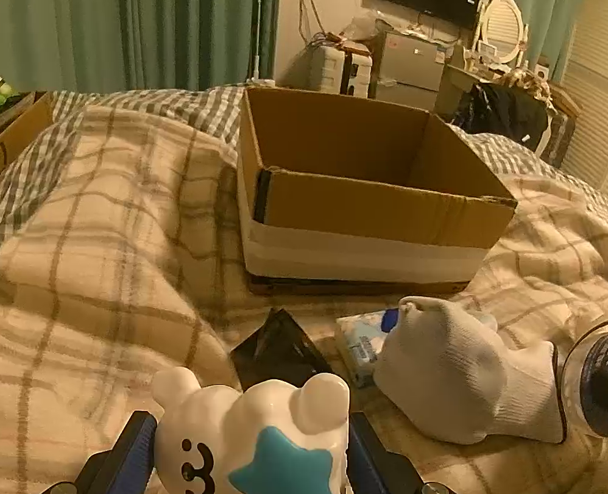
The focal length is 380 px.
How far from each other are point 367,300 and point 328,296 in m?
0.032

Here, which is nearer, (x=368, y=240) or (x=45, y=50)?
(x=368, y=240)

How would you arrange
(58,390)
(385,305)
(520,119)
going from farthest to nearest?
1. (520,119)
2. (385,305)
3. (58,390)

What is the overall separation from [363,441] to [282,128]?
358 mm

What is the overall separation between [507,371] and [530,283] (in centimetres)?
23.4

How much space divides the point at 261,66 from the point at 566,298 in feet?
7.720

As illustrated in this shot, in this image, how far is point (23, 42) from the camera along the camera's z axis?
31.58 inches

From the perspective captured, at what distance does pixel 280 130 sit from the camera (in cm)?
39.7

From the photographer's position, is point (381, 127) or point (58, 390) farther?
point (381, 127)

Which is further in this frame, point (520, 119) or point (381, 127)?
point (520, 119)

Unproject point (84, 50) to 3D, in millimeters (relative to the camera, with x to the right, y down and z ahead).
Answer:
(-919, -955, 1330)

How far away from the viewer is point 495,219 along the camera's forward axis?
0.928ft

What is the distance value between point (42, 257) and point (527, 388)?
29.4 cm

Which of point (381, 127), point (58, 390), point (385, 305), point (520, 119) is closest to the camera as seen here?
point (58, 390)

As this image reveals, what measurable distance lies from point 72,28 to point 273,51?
129.1cm

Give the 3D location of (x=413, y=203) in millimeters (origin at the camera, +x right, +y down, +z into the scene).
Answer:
(77, -33, 257)

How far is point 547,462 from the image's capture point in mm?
157

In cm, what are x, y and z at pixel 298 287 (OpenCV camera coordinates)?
(-0.5, 3.3, 30.2)

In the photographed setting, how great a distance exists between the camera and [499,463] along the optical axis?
161 mm

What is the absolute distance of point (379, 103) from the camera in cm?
39.7

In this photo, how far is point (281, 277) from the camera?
0.292 m

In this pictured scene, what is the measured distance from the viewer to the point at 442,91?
2164mm

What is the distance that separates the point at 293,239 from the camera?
263mm
